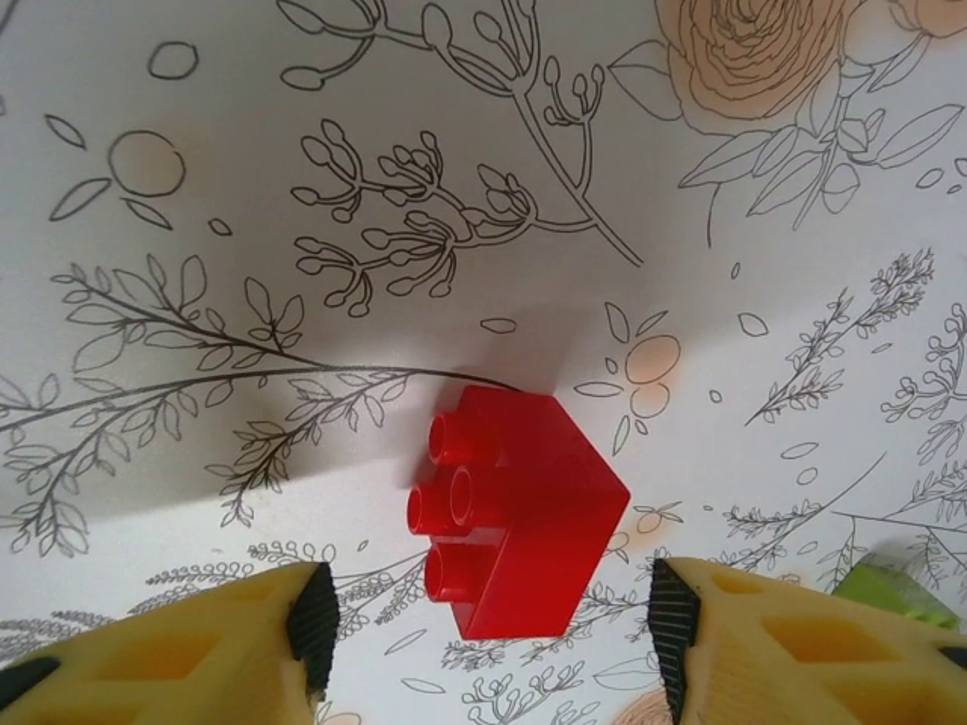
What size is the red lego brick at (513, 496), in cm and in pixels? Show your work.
Physical size ≈ 4.1 cm
Edge pixels: (455, 616), (558, 405)
Apparent size = √((558 - 455)² + (616 - 405)²) = 235 px
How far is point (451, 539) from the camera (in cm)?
10.3
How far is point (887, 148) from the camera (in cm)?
11.6
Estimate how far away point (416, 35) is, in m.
0.08
